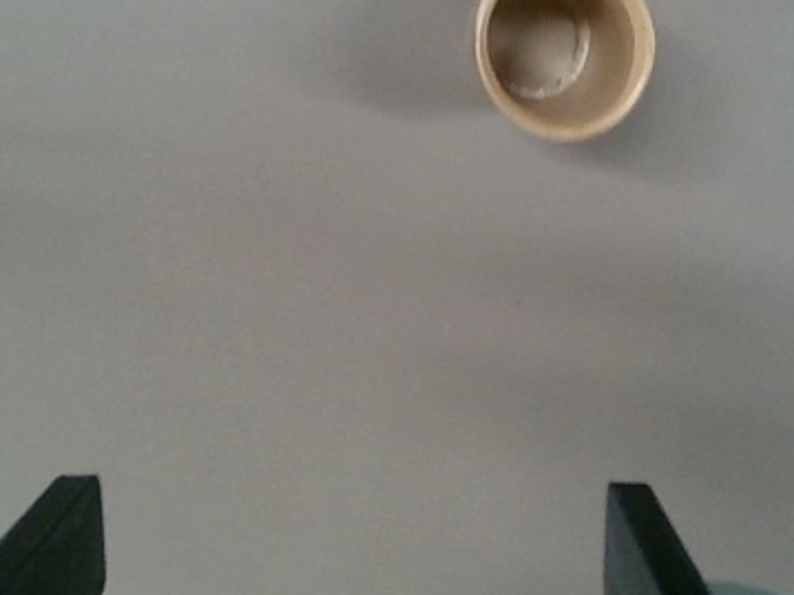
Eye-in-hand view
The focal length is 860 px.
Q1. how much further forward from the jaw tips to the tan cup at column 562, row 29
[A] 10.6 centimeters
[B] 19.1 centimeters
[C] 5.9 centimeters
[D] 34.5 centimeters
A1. D

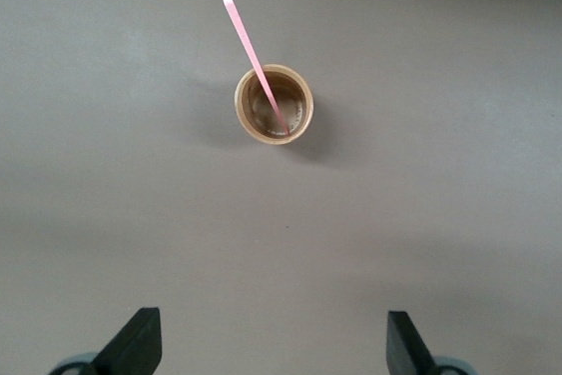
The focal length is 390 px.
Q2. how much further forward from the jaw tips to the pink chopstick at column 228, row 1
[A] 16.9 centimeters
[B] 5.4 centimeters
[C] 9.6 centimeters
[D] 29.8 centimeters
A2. A

